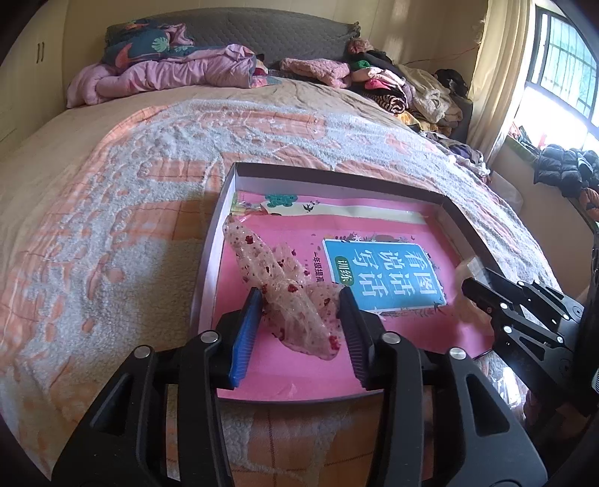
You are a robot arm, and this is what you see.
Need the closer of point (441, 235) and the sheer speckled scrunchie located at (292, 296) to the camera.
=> sheer speckled scrunchie located at (292, 296)
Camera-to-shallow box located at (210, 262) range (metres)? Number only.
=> 0.149
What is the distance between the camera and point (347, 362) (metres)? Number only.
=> 0.142
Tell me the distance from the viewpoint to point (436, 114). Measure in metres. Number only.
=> 1.252
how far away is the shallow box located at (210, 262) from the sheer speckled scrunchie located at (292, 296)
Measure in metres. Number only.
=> 0.066
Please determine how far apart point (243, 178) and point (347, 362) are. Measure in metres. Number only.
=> 0.210
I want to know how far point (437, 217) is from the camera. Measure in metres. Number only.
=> 0.298
